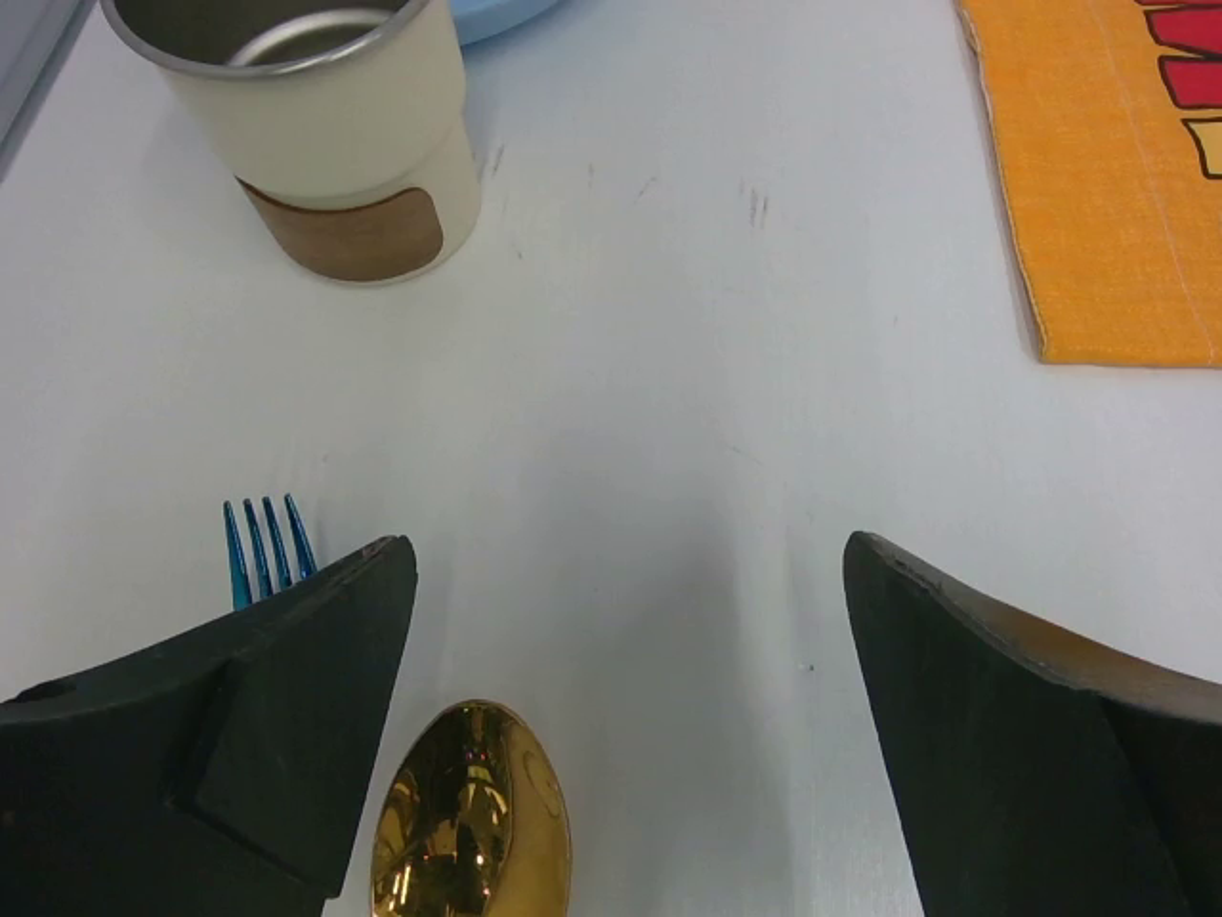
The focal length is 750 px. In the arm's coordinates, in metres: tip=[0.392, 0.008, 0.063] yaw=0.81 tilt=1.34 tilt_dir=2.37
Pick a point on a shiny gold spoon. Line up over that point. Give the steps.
Shiny gold spoon: pixel (472, 826)
Spot straight below the gripper: (626, 615)
Offset right in the image ≈ -0.030 m
Offset up in the image ≈ -0.048 m
Image right, in the arm's axes = (cos(yaw), sin(yaw)) = (cos(0.81), sin(0.81)) = (0.689, 0.724)
Image up, in the arm's axes = (-sin(yaw), cos(yaw)) = (-0.724, 0.689)
Move = offset right × image right + offset up × image up = -0.030 × (0.689, 0.724) + (-0.048) × (-0.724, 0.689) = (0.014, -0.055) m
Goal = tip + move = (0.392, 0.008) + (0.014, -0.055) = (0.406, -0.047) m
Distance to move = √(0.014² + (-0.055)²) = 0.057 m
Lined up before moving (within 0.02 m)? 0.057 ≥ 0.02, so no
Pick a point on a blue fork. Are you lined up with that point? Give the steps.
Blue fork: pixel (239, 581)
Spot straight below the gripper: (626, 615)
Offset right in the image ≈ -0.100 m
Offset up in the image ≈ 0.009 m
Image right, in the arm's axes = (cos(yaw), sin(yaw)) = (cos(0.81), sin(0.81)) = (0.689, 0.724)
Image up, in the arm's axes = (-sin(yaw), cos(yaw)) = (-0.724, 0.689)
Move = offset right × image right + offset up × image up = -0.100 × (0.689, 0.724) + 0.009 × (-0.724, 0.689) = (-0.075, -0.066) m
Goal = tip + move = (0.392, 0.008) + (-0.075, -0.066) = (0.317, -0.058) m
Distance to move = √((-0.075)² + (-0.066)²) = 0.100 m
Lined up (within 0.02 m)? 0.100 ≥ 0.02, so no
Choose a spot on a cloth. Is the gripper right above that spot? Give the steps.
Cloth: pixel (1100, 86)
Spot straight below the gripper: (626, 615)
Offset right in the image ≈ 0.168 m
Offset up in the image ≈ 0.185 m
Image right, in the arm's axes = (cos(yaw), sin(yaw)) = (cos(0.81), sin(0.81)) = (0.689, 0.724)
Image up, in the arm's axes = (-sin(yaw), cos(yaw)) = (-0.724, 0.689)
Move = offset right × image right + offset up × image up = 0.168 × (0.689, 0.724) + 0.185 × (-0.724, 0.689) = (-0.018, 0.249) m
Goal = tip + move = (0.392, 0.008) + (-0.018, 0.249) = (0.374, 0.257) m
Distance to move = √((-0.018)² + 0.249²) = 0.250 m
Lined up (within 0.02 m)? 0.250 ≥ 0.02, so no
